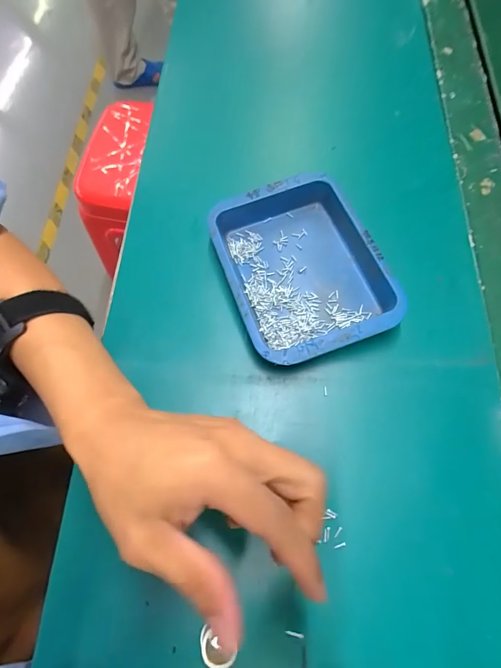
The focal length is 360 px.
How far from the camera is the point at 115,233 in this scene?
754 mm

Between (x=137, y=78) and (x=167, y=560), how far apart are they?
1.619 meters

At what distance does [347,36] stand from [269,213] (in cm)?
39.7

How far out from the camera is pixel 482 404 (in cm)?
26.2

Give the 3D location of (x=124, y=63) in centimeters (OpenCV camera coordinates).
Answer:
(-42.7, -91.5, 123.3)

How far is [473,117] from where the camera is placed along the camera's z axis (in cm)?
36.6

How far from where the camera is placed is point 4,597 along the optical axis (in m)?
0.273

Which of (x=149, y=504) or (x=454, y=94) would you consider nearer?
(x=149, y=504)

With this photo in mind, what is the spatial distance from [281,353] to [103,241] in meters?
0.653

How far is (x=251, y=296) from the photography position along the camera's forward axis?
0.300m

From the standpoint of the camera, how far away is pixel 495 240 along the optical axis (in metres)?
0.317

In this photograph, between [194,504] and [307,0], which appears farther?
[307,0]

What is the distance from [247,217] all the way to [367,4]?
413mm

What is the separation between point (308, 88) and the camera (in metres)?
0.683

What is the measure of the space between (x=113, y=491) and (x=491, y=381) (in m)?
0.263

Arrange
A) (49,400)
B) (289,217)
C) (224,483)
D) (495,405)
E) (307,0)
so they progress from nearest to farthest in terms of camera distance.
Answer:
(224,483)
(49,400)
(495,405)
(289,217)
(307,0)

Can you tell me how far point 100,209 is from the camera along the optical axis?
0.700 metres

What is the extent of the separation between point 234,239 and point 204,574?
25.3 centimetres

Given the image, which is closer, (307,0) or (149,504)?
(149,504)

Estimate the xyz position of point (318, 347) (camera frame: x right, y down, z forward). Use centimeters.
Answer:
(4.9, 1.0, 26.1)

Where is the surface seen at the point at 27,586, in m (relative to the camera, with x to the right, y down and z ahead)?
(-0.178, 0.201, 0.290)

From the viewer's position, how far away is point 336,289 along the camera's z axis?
0.983 ft

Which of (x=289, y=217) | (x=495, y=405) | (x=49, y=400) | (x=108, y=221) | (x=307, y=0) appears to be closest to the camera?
(x=49, y=400)
